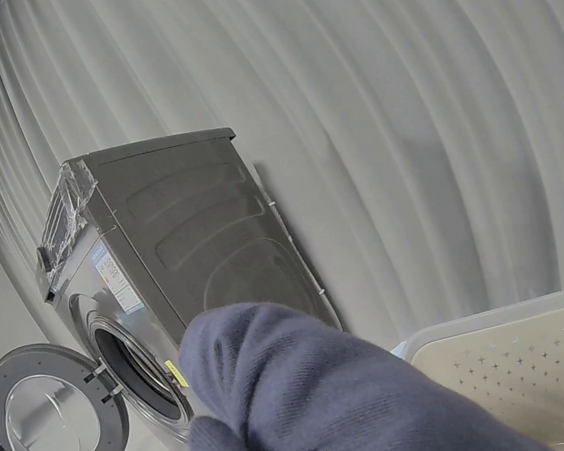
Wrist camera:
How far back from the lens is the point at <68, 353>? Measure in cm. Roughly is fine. 58 cm
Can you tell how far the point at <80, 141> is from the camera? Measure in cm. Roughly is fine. 111 cm
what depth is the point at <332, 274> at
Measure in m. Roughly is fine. 0.82 m
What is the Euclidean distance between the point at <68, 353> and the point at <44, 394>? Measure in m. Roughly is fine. 0.13 m
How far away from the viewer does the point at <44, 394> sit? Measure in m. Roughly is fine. 0.49 m
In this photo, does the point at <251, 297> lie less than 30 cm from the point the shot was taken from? nope
